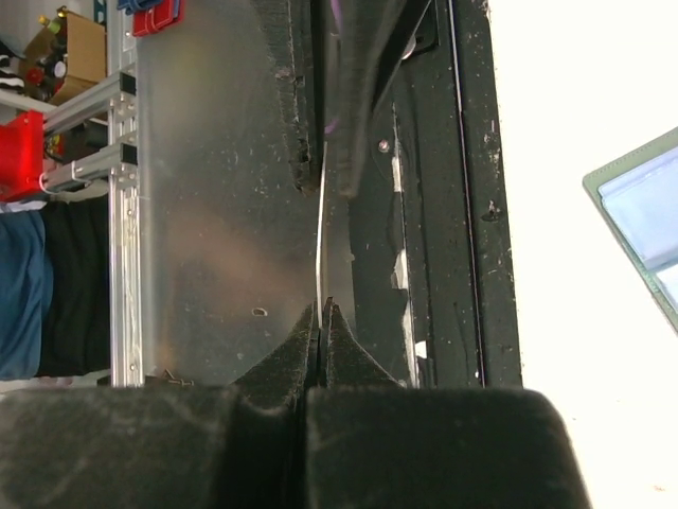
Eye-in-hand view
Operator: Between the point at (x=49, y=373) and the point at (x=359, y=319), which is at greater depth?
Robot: the point at (x=49, y=373)
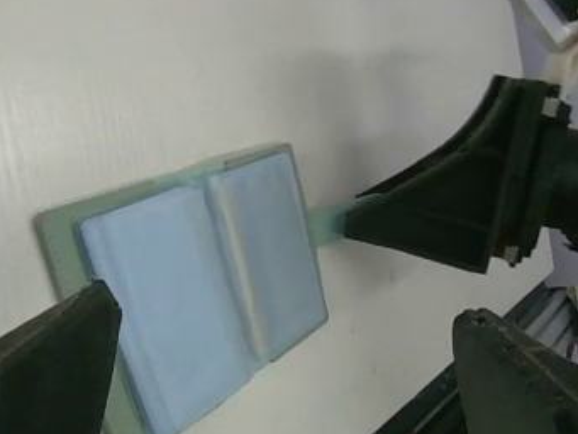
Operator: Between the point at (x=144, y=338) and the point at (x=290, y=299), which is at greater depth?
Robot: the point at (x=290, y=299)
